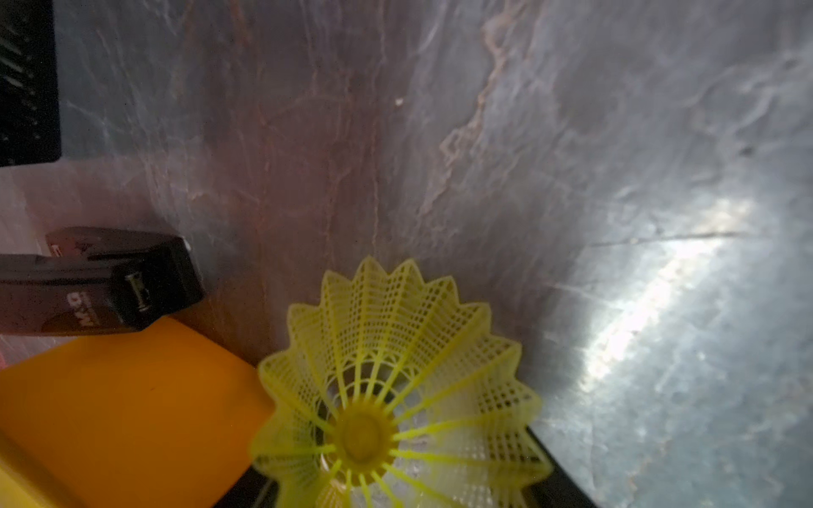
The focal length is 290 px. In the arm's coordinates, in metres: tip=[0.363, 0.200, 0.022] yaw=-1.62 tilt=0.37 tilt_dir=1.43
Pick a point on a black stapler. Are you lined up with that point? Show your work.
Black stapler: at (117, 277)
Spot straight below the gripper: (414, 383)
Error right in the image ≈ -0.105 m
Error up in the image ≈ 0.034 m
Image right, in the arm's axes = (cos(yaw), sin(yaw)) = (cos(-1.62), sin(-1.62)) = (-0.049, -0.999)
Image up, in the arm's axes = (-sin(yaw), cos(yaw)) = (0.999, -0.049)
Move = error right × image right + error up × image up = -0.105 × (-0.049, -0.999) + 0.034 × (0.999, -0.049) = (0.039, 0.103) m
Goal = tip + move = (0.363, 0.200) + (0.039, 0.103) = (0.402, 0.303) m
Length of the move = √(0.039² + 0.103²) = 0.110 m
Lined up (within 0.02 m)? 0.110 ≥ 0.02, so no
